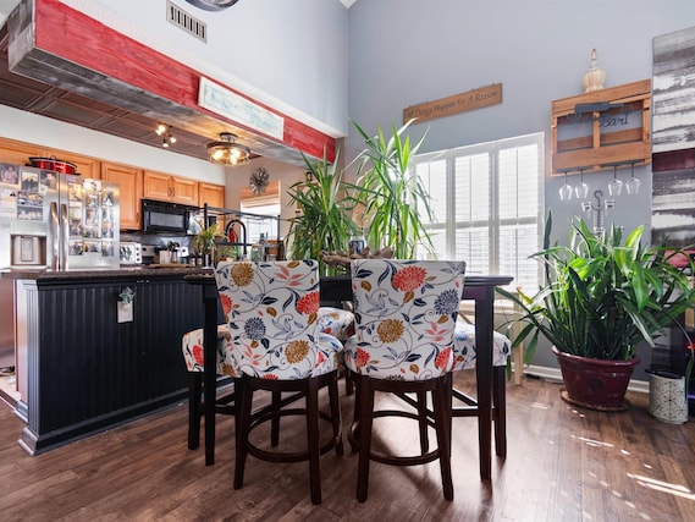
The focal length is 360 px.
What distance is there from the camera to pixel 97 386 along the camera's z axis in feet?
6.57

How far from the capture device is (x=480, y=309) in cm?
154

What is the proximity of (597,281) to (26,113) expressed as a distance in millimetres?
5466

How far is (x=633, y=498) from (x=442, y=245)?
2419 millimetres

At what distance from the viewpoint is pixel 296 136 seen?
146 inches

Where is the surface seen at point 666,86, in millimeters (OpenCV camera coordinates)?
(2334, -1280, 2645)

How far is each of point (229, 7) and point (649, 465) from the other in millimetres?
3954

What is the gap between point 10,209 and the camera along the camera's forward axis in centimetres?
311

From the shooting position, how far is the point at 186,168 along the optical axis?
5345mm

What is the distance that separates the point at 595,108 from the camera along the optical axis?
2759mm

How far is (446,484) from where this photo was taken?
4.69 feet

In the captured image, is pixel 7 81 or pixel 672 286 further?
pixel 7 81

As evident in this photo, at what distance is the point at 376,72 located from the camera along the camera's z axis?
403 centimetres

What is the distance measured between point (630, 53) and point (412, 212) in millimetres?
2136

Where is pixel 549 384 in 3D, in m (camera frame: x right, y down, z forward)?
(1.60, 0.98, 2.86)

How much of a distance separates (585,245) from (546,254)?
9.6 inches

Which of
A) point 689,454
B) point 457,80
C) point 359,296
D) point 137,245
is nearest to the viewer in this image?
point 359,296

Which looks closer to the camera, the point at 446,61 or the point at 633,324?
the point at 633,324

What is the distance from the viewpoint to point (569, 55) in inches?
117

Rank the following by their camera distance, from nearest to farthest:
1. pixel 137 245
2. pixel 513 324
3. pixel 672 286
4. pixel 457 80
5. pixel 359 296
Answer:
pixel 359 296 < pixel 672 286 < pixel 513 324 < pixel 457 80 < pixel 137 245

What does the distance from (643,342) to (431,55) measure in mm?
3160

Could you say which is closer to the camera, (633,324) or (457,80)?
(633,324)

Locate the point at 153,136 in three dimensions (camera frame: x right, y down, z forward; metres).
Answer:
(-2.48, -1.59, 4.50)
